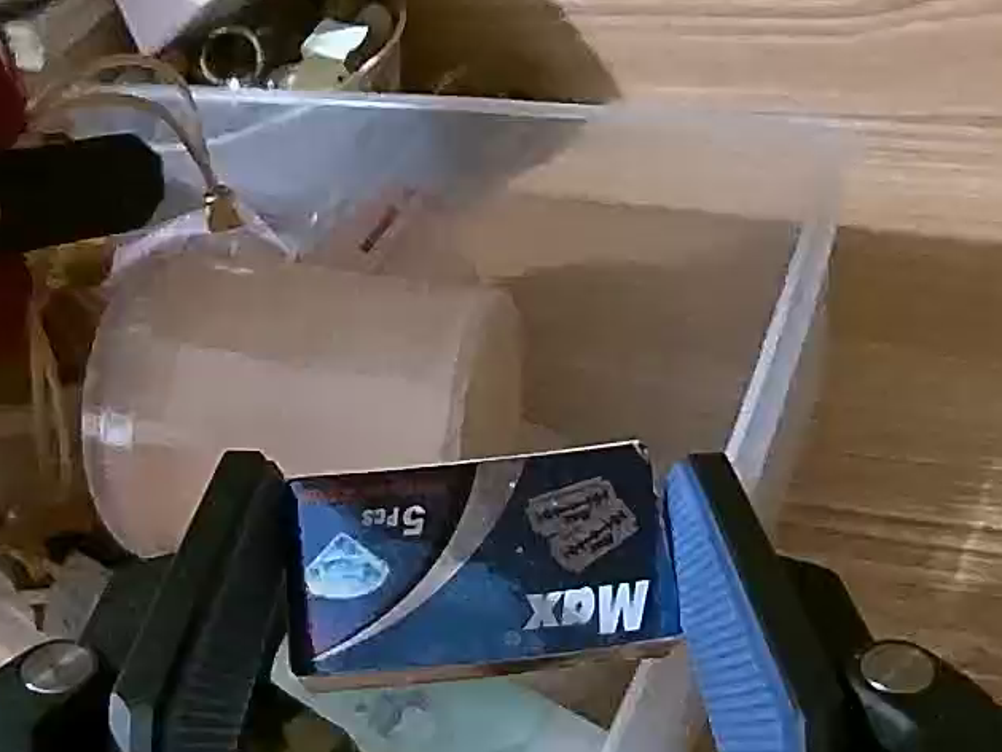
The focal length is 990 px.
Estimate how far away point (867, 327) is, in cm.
24.5
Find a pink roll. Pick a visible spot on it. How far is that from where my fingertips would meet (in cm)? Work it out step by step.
Where the fingertips would meet: at (477, 516), depth: about 12.9 cm
Pink roll: at (309, 392), depth: about 15.6 cm
Ahead = object depth - fingertip depth = 15.6 - 12.9 = 2.7 cm
Right of the fingertips: about -2.7 cm
Down from the fingertips: about -1.3 cm
Straight-line distance = sqrt(ahead^2 + right^2 + down^2) = sqrt(2.7^2 + (-2.7)^2 + (-1.3)^2) = 4.0 cm
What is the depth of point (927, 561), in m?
0.189
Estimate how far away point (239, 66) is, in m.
0.319
